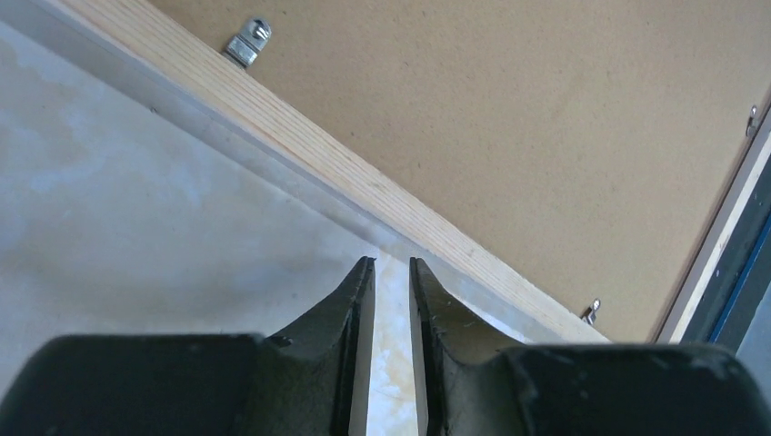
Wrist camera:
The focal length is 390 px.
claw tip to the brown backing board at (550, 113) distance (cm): 12
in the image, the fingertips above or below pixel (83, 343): above
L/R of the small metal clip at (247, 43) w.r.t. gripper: left
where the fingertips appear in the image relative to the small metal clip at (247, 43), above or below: below
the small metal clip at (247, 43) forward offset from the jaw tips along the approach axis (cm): 4
